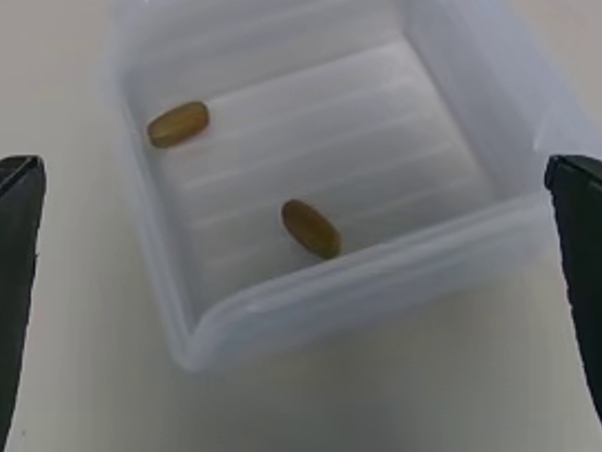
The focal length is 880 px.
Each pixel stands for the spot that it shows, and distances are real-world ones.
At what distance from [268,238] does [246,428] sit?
0.050 m

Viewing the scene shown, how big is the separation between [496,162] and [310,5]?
77 mm

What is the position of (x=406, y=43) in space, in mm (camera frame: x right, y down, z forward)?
(32, -56, 268)

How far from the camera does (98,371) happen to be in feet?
0.717

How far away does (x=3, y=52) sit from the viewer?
0.274 meters

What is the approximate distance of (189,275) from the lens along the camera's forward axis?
23.1cm

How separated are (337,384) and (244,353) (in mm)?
24

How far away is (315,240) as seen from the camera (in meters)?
0.227

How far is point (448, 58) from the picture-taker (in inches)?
10.25

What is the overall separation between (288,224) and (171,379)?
1.95 inches

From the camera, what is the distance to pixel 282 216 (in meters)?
0.233

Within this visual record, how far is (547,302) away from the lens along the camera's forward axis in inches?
8.89

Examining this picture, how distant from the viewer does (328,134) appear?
251mm

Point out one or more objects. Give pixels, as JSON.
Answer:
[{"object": "clear box", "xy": [328, 138]}]

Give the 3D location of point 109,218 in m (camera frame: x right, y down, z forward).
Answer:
(-0.054, -0.002, 0.240)
